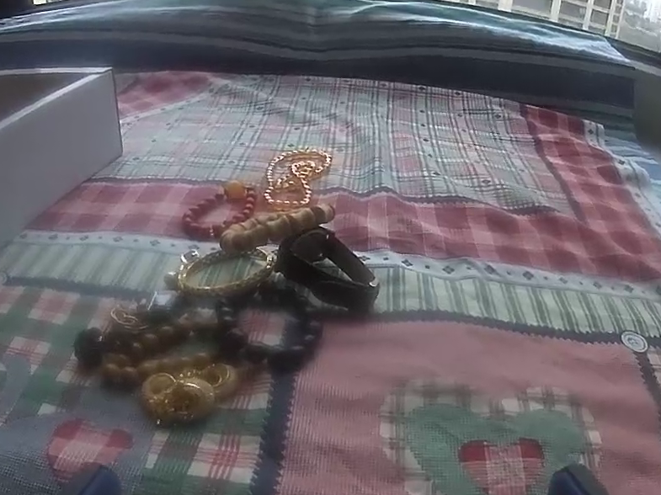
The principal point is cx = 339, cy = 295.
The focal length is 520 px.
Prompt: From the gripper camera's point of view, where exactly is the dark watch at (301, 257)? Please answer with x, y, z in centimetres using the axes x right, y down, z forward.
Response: (-2.0, -3.6, 34.1)

